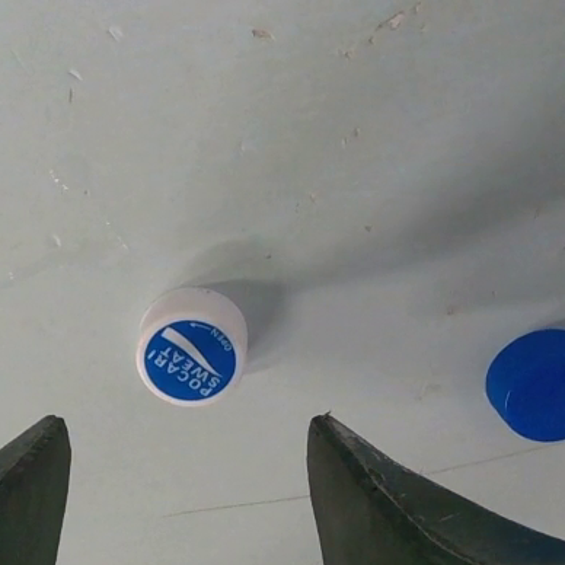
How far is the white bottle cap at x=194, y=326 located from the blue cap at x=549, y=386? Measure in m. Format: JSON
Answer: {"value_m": 0.097}
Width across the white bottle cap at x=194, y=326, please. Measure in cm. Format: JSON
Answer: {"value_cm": 2.8}
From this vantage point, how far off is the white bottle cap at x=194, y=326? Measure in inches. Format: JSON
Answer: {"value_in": 6.3}
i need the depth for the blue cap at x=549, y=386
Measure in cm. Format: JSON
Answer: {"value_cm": 16.8}
